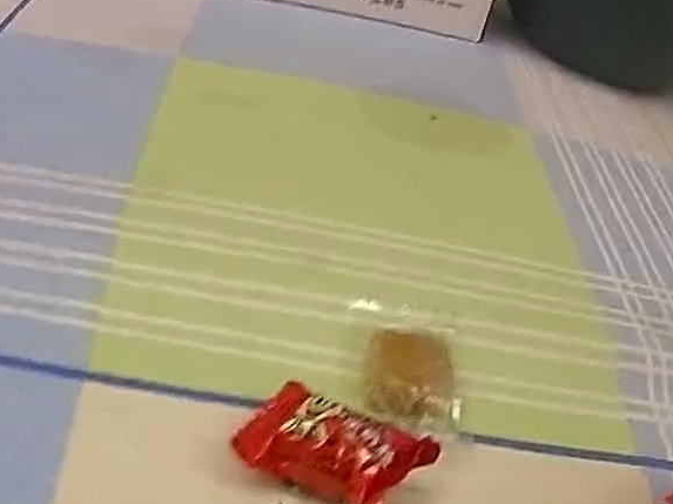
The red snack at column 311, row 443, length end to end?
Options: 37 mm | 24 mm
37 mm
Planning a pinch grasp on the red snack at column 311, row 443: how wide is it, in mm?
20 mm.
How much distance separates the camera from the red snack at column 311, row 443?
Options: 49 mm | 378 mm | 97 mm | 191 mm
191 mm
